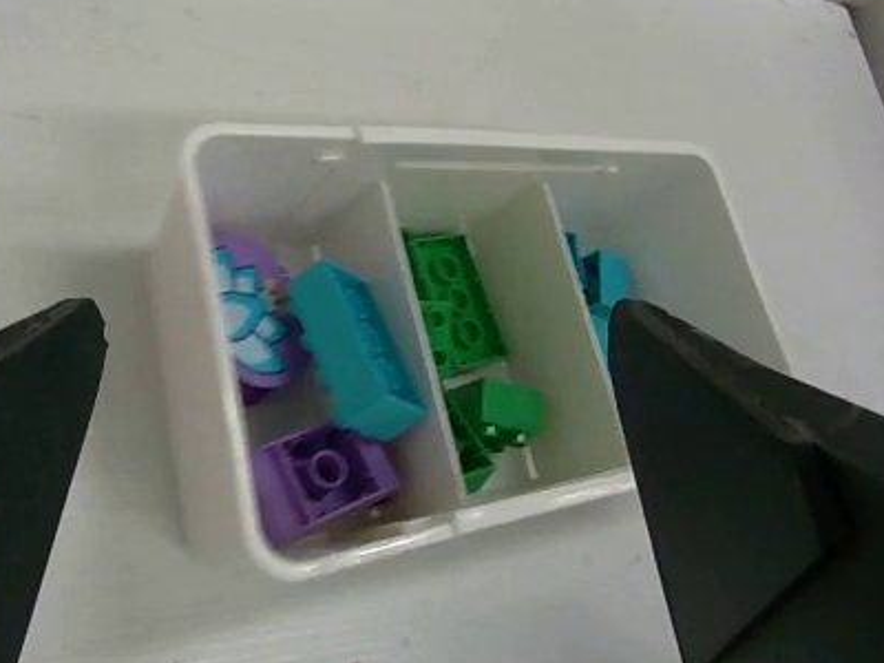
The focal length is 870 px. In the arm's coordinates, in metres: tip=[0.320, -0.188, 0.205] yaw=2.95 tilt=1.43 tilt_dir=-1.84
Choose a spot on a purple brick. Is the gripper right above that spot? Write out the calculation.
Purple brick: pixel (319, 476)
Where the gripper would land: (103, 519)
Offset right in the picture ≈ 0.066 m
Offset up in the picture ≈ 0.015 m
Picture right, in the arm's axes = (cos(yaw), sin(yaw)) = (cos(2.95), sin(2.95)) = (-0.982, 0.190)
Picture up, in the arm's axes = (-sin(yaw), cos(yaw)) = (-0.190, -0.982)
Move = offset right × picture right + offset up × picture up = 0.066 × (-0.982, 0.190) + 0.015 × (-0.190, -0.982) = (-0.068, -0.002) m
Target = tip + move = (0.320, -0.188) + (-0.068, -0.002) = (0.252, -0.190) m
Distance to move = √((-0.068)² + (-0.002)²) = 0.068 m
Lined up (within 0.02 m)? 0.068 ≥ 0.02, so no
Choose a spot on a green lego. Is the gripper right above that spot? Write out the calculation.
Green lego: pixel (500, 409)
Where the gripper would land: (103, 519)
Offset right in the picture ≈ 0.147 m
Offset up in the picture ≈ 0.051 m
Picture right, in the arm's axes = (cos(yaw), sin(yaw)) = (cos(2.95), sin(2.95)) = (-0.982, 0.190)
Picture up, in the arm's axes = (-sin(yaw), cos(yaw)) = (-0.190, -0.982)
Move = offset right × picture right + offset up × picture up = 0.147 × (-0.982, 0.190) + 0.051 × (-0.190, -0.982) = (-0.154, -0.022) m
Target = tip + move = (0.320, -0.188) + (-0.154, -0.022) = (0.166, -0.210) m
Distance to move = √((-0.154)² + (-0.022)²) = 0.156 m
Lined up (within 0.02 m)? 0.156 ≥ 0.02, so no
